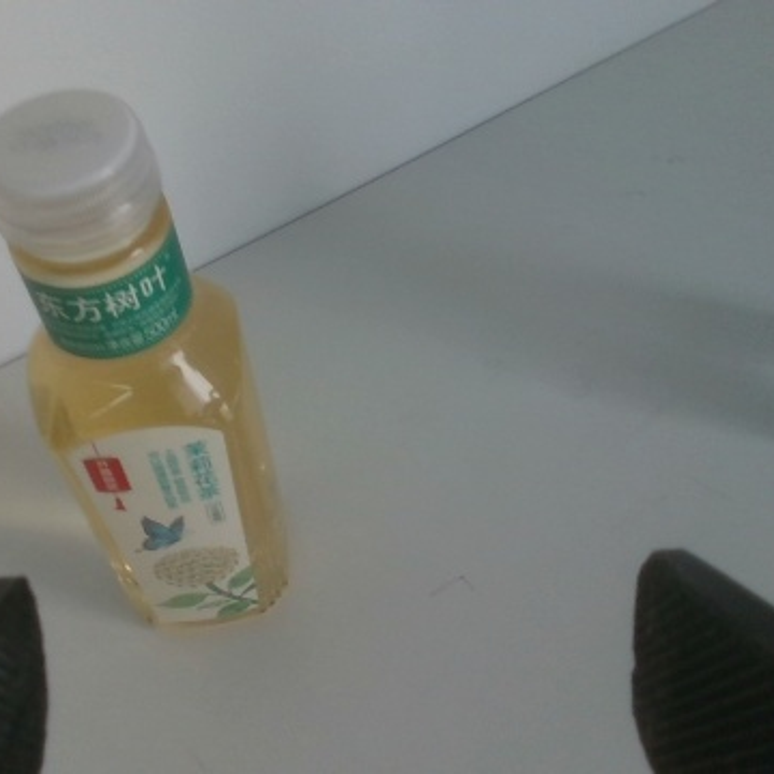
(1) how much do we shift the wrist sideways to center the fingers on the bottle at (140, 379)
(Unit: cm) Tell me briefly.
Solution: For the bottle at (140, 379): 4.9 centimetres left.
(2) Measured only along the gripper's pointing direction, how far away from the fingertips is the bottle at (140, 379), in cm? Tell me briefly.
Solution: 13.3 centimetres in the pointing direction.
